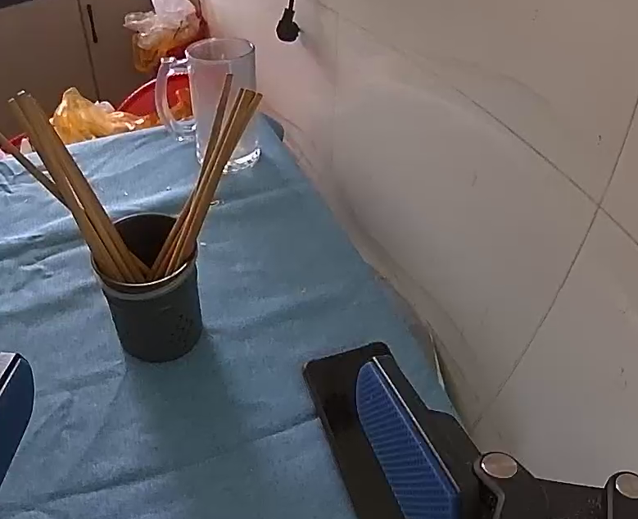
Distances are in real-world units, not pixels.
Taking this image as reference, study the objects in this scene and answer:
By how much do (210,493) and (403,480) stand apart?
10.63 inches

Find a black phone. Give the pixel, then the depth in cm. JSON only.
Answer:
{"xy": [338, 412], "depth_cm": 38.0}

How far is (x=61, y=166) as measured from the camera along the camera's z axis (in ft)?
1.039

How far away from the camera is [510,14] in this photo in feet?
1.225

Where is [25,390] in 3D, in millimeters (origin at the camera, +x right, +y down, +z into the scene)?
(-67, 33, 102)

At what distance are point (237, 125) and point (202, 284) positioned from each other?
0.627 ft

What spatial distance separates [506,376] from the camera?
0.515 metres

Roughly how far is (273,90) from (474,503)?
957 millimetres

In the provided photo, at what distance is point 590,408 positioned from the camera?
1.309 ft

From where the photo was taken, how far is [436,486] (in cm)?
8.7

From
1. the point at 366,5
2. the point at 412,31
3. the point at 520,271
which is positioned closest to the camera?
the point at 520,271

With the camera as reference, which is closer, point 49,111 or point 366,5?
point 366,5

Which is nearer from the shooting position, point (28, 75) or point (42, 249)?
point (42, 249)

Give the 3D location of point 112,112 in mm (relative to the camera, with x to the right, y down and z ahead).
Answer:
(-434, -316, 979)

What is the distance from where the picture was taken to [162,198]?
55.7cm

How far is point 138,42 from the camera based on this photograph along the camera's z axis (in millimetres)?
1225

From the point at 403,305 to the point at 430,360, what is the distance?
0.089 metres

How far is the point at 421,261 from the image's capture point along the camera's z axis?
24.97 inches

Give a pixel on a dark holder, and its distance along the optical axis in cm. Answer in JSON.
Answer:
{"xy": [158, 309], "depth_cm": 35.6}
